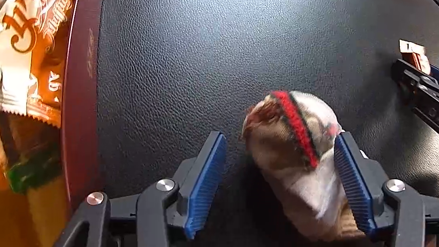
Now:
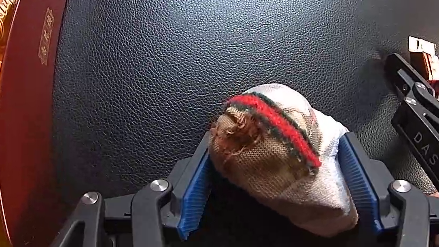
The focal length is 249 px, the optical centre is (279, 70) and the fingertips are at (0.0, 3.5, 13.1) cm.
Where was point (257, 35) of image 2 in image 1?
[273, 48]
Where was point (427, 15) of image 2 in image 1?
[415, 20]
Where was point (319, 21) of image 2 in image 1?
[321, 34]
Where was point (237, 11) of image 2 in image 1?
[254, 30]
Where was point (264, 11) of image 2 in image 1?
[276, 28]
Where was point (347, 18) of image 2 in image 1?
[345, 29]
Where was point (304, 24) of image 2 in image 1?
[309, 38]
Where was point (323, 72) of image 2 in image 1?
[329, 78]
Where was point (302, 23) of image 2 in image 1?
[307, 36]
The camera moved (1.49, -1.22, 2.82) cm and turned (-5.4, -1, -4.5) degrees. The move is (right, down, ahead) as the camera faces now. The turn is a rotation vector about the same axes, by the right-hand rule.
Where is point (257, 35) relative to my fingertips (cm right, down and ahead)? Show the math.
Match in image 1: (273, 48)
Lens distortion: small
With the camera's turn undone = (273, 48) rotated by (5.4, 1, 4.5) degrees = (280, 24)
Shift in x = 280 − 257 = 23 px
Pixels from centre = 280 − 279 = 1 px
Depth = (focal length × move right − pixels from centre × move ahead) / shift = (249 × 1.49 − 1 × 2.82) / 23 = (371.01 − 2.82) / 23 = 368.19 / 23 = 16.0 cm
Right of the camera = (x − centre x) × depth / focal length = (257 − 279) × 16.0 / 249 = -1.4 cm
Down from the camera = (y − centre y) × depth / focal length = (35 − 70) × 16.0 / 249 = -2.2 cm
Offset = (right, down, depth) − fingertips = (-1.4, -2.2, 16.0) − (0.0, 3.5, 13.1) = (-1.4, -5.7, 2.9) cm
Between the fingers? no
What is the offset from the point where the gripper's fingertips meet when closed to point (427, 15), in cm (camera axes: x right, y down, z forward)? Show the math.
Match in image 1: (415, 20)
Lens distortion: too large to triangulate
Estimated depth ≈ 25.2 cm
Right of the camera ≈ 17.4 cm
Down from the camera ≈ -6.6 cm
Offset = (right, down, depth) − fingertips = (17.4, -6.6, 25.2) − (0.0, 3.5, 13.1) = (17.4, -10.1, 12.1) cm
Between the fingers? no
